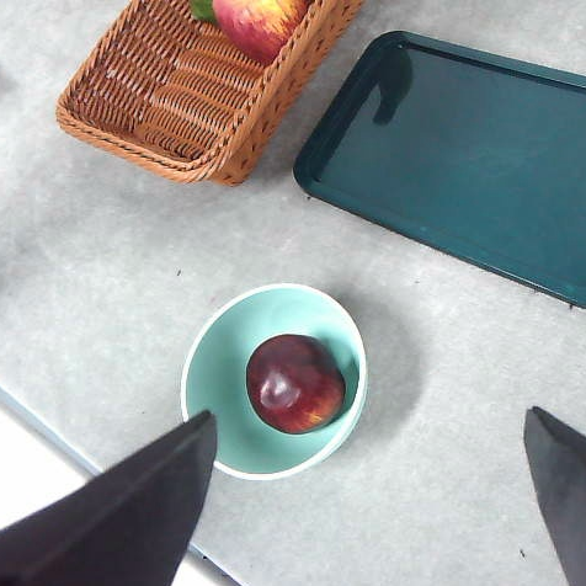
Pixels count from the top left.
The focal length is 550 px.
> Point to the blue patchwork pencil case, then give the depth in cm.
There isn't a blue patchwork pencil case in this view.
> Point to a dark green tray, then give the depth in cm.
(502, 161), 40 centimeters
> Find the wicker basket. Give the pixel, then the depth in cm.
(195, 92), 51 centimeters
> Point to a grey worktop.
(484, 408)
